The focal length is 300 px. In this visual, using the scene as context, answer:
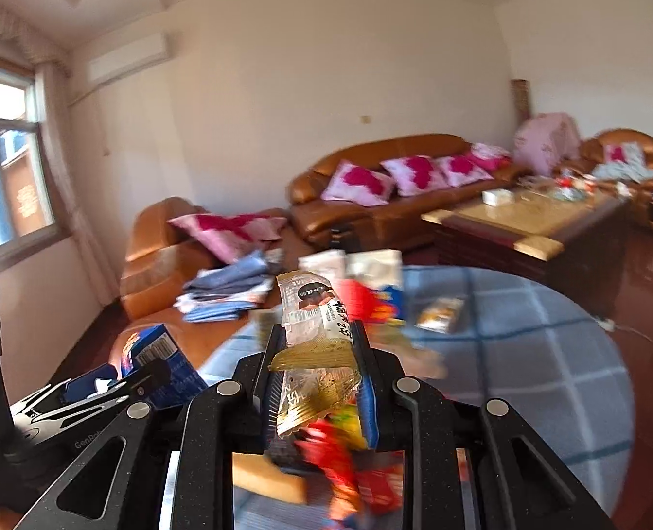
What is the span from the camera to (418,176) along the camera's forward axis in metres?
2.36

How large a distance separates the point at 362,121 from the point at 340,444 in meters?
3.02

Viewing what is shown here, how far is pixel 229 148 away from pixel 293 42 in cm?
125.9

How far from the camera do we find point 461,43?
276.2 cm

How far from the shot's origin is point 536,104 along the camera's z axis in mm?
2985

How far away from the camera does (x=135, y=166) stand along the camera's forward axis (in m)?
2.26

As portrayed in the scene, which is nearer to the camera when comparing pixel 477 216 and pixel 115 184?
pixel 477 216

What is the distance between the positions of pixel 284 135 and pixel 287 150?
149mm

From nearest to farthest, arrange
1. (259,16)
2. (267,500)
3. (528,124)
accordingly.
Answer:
(267,500)
(259,16)
(528,124)

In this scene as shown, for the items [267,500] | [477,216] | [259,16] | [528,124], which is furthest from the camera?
[528,124]

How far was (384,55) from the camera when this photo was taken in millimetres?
2598

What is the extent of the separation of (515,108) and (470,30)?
127.8 cm

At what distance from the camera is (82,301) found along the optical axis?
6.210 ft

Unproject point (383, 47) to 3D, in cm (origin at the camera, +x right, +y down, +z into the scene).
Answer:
(64.0, -232.1, 256.5)

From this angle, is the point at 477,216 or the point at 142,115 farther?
the point at 142,115

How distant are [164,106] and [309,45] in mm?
1519

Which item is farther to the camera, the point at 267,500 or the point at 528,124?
the point at 528,124

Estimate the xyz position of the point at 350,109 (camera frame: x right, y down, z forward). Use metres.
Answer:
(0.255, -1.548, 2.704)

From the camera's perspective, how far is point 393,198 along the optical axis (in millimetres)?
2298

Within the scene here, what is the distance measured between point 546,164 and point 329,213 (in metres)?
2.66

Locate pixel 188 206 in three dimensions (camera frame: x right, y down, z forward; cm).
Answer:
(-95.4, -40.2, 190.2)

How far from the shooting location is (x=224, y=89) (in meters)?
2.31

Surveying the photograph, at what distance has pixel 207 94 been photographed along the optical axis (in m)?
2.28
